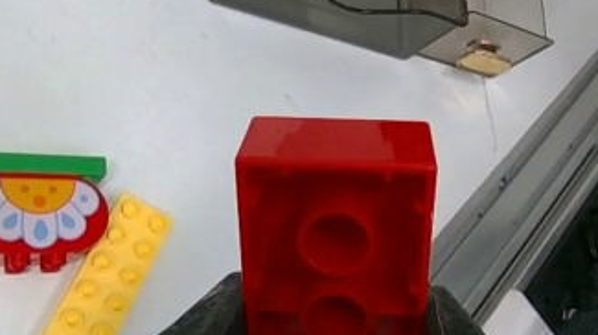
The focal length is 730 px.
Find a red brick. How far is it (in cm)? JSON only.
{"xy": [335, 264], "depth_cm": 12.5}
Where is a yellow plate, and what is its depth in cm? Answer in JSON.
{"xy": [103, 286], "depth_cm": 36.3}
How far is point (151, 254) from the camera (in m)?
0.38
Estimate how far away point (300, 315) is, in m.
0.13
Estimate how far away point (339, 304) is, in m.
0.13
